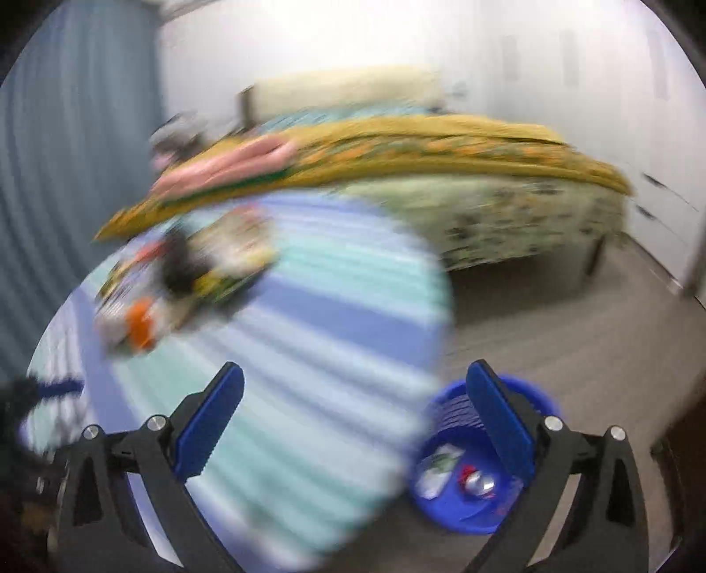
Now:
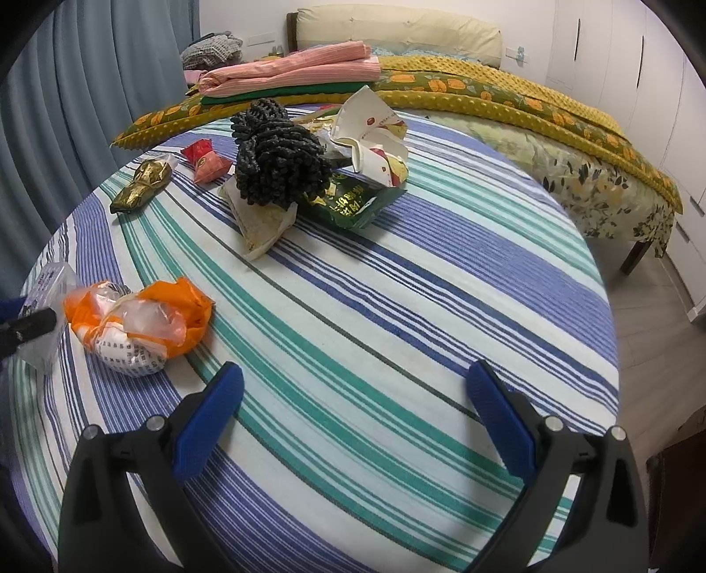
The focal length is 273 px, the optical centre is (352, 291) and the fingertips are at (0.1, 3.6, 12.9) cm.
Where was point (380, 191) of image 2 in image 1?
[242, 278]
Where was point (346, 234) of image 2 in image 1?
[220, 312]
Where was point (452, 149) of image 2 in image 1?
[339, 217]
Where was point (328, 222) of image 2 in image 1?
[213, 305]
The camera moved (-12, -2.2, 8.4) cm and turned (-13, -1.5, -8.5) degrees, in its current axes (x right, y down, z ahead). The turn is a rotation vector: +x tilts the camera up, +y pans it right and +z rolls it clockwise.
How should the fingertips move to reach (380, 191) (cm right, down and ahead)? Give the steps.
In image 1: (242, 278)
Lens distortion: too large to triangulate
Depth by eye ≈ 17.2 cm
Right of the camera ≈ 1.9 cm
Down from the camera ≈ -6.7 cm
From the fingertips = (right, down, depth) - fingertips = (1.9, -6.7, 17.2) - (0.1, 3.6, 12.9) = (1.8, -10.3, 4.3) cm
Would closing now pinch that exact spot? no
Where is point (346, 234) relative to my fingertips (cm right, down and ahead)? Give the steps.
In image 1: (220, 312)
Lens distortion: too large to triangulate
Depth by eye ≈ 17.1 cm
Right of the camera = (x - centre x) × depth / focal length = (346 - 352) × 17.1 / 273 = -0.4 cm
Down from the camera = (y - centre y) × depth / focal length = (234 - 291) × 17.1 / 273 = -3.6 cm
From the fingertips = (right, down, depth) - fingertips = (-0.4, -3.6, 17.1) - (0.1, 3.6, 12.9) = (-0.5, -7.2, 4.2) cm
Would closing now pinch that exact spot? no
